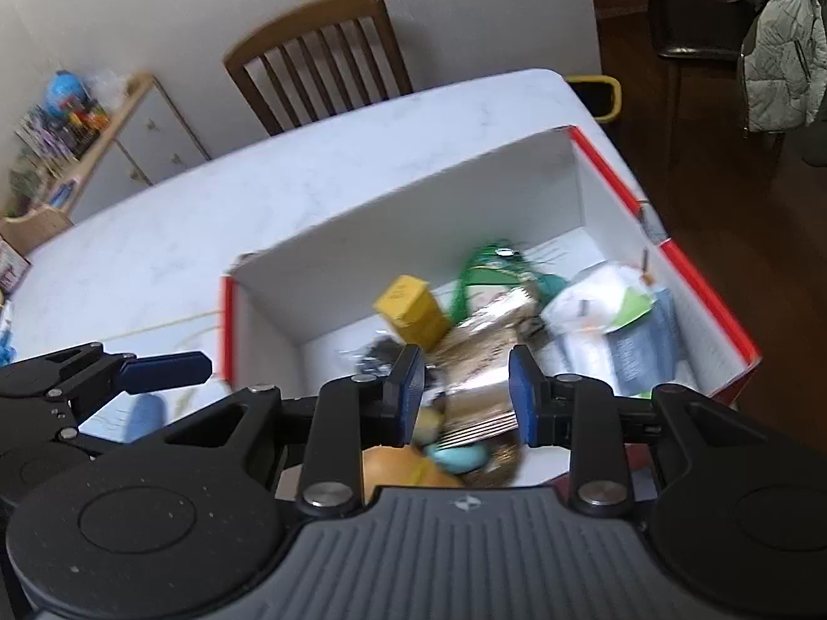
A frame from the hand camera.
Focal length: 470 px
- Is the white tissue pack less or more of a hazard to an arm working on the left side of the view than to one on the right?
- Less
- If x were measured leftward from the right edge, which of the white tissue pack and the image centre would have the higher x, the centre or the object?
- The centre
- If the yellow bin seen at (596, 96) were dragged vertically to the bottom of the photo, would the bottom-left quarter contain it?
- No
